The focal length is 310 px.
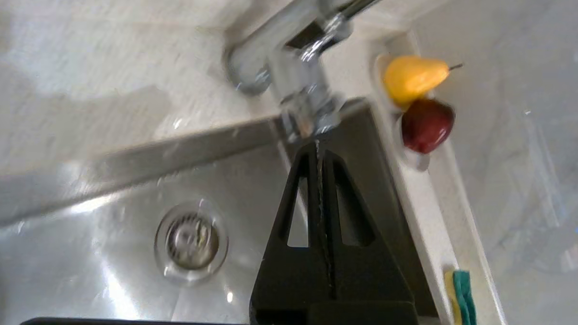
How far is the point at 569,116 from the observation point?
0.45 m

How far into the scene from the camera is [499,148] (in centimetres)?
51.6

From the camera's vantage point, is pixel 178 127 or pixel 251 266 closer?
pixel 178 127

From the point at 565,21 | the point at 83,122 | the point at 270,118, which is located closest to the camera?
the point at 83,122

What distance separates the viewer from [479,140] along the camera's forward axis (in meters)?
0.53

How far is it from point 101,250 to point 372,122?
435 mm

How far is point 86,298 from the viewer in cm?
34.8

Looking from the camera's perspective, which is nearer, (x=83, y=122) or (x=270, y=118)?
(x=83, y=122)

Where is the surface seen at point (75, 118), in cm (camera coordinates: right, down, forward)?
(-13.3, -2.7, 19.2)

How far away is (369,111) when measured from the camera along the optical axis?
526mm

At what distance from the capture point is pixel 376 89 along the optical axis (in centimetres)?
52.4

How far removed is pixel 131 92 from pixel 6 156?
83 millimetres

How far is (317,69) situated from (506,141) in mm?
410

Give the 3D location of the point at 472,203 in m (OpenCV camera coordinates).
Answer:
(0.330, 0.074, 0.558)

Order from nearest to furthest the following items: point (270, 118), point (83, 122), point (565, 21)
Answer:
point (83, 122) → point (270, 118) → point (565, 21)

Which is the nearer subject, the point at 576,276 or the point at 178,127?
the point at 178,127

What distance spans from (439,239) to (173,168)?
467mm

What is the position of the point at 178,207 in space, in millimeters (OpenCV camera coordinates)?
(-163, 66, 455)

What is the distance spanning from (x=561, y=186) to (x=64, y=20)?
25.13 inches

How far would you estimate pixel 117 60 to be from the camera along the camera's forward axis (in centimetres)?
21.8

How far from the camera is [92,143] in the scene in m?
0.20

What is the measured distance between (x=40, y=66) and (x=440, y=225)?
0.60 m

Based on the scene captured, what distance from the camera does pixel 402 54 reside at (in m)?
0.57
